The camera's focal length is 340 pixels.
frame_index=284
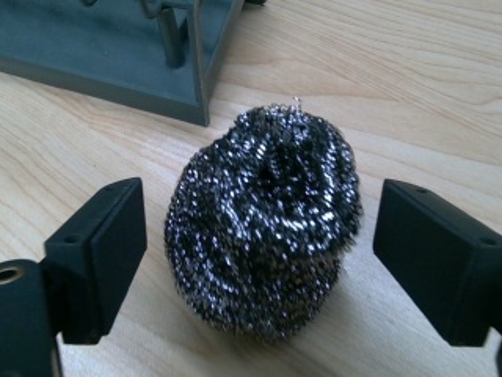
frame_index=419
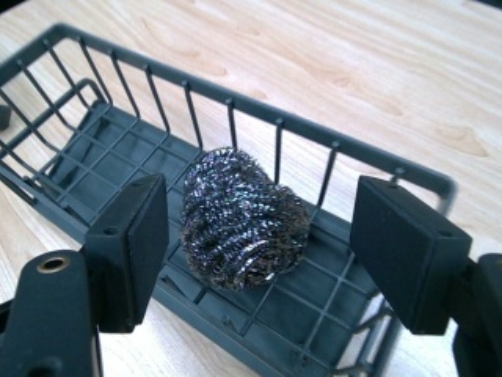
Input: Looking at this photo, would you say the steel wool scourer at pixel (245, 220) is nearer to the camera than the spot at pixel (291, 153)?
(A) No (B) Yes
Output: B
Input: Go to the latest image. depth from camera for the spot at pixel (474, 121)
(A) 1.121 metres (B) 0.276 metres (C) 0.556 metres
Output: B
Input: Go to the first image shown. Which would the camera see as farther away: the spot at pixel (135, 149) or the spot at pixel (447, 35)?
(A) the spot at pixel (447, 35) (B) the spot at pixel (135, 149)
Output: A
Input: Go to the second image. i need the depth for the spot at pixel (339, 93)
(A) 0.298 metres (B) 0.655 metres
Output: A
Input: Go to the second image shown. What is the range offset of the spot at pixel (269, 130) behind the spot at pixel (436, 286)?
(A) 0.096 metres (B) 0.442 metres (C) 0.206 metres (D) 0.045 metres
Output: C
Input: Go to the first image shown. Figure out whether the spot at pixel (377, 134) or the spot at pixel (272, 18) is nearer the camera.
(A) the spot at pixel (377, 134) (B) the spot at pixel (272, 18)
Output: A
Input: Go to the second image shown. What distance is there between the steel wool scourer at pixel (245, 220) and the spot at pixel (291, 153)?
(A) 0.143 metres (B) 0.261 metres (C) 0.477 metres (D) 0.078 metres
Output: A
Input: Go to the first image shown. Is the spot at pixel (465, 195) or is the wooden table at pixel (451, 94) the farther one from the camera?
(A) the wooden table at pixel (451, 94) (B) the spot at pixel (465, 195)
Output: A
